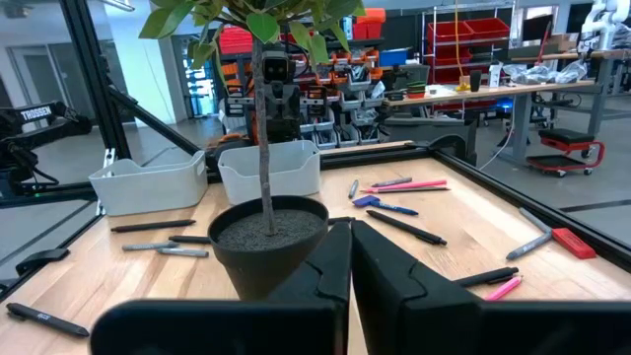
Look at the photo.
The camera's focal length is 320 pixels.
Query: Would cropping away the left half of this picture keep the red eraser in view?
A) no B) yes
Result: B) yes
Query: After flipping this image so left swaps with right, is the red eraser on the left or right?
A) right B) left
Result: B) left
